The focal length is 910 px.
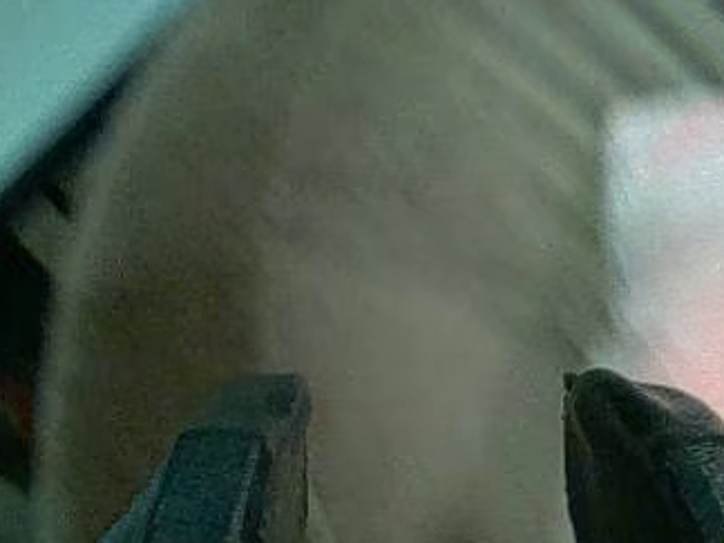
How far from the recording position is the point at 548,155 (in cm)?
34.8

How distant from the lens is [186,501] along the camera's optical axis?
2.75 inches

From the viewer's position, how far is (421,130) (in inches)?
13.51

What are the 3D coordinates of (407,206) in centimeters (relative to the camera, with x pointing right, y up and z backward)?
(1.7, 2.3, -33.3)

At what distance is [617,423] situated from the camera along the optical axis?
0.086m

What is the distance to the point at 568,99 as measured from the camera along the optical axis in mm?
358

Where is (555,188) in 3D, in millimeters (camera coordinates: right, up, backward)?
(72, 31, -342)

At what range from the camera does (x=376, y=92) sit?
34.7cm

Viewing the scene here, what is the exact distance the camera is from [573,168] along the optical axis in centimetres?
34.8

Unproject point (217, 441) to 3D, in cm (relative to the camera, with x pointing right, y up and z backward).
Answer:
(-1.2, -1.4, -7.7)

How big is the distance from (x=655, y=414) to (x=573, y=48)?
0.999 feet

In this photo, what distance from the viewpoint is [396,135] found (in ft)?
1.123

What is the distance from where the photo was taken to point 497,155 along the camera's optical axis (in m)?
0.344
